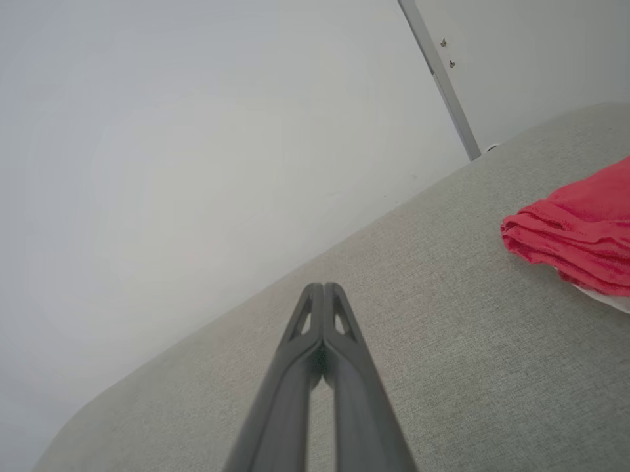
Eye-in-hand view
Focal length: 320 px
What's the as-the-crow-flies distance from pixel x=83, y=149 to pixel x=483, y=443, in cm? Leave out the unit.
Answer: 53.4
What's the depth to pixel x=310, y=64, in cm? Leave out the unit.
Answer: 46.2
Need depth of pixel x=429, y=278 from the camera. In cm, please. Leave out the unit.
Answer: 28.4
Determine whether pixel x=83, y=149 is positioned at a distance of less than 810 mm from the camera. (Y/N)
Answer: Y
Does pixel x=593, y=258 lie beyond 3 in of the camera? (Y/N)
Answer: Y
